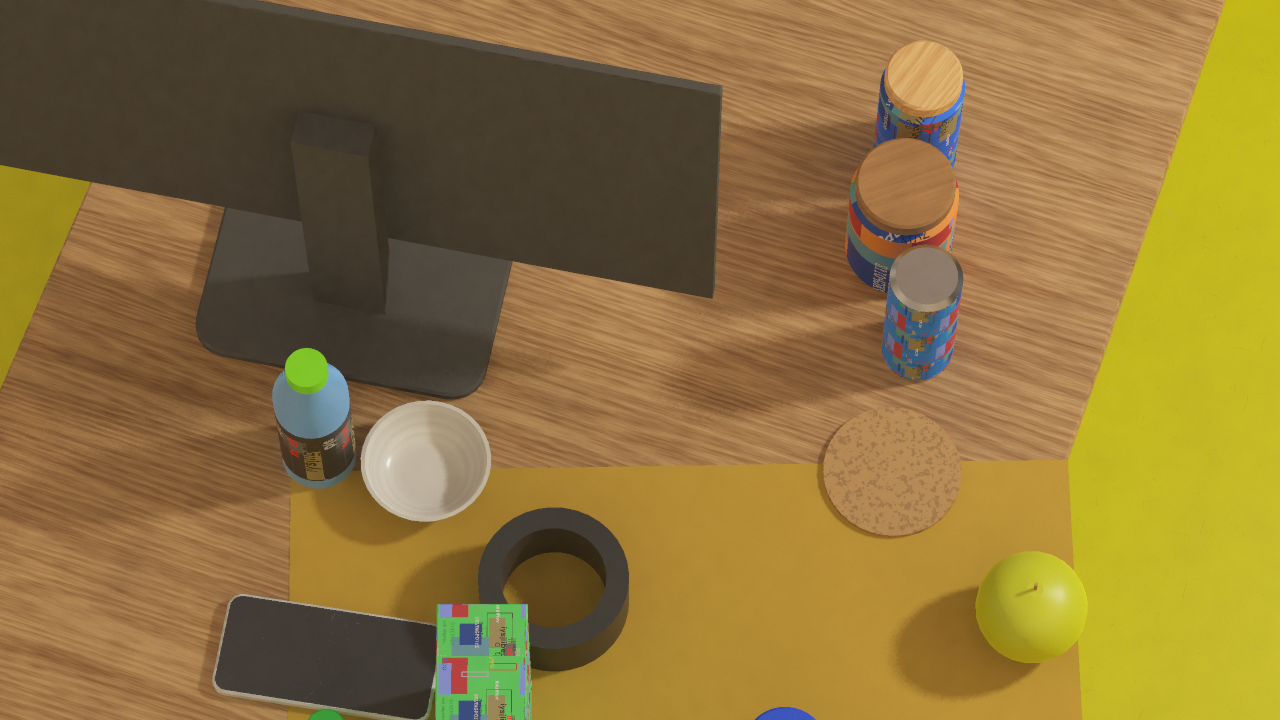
Give me the depth of the can seen at (921, 312). (Unit: m)
approximately 3.56 metres
What is the distance between the camera and the jar seen at (922, 97), in m?
approximately 3.61 metres
Estimate, in the real 3D scene, the distance from point (426, 628) to the can seen at (921, 312). (Unit: m)
approximately 0.42 metres
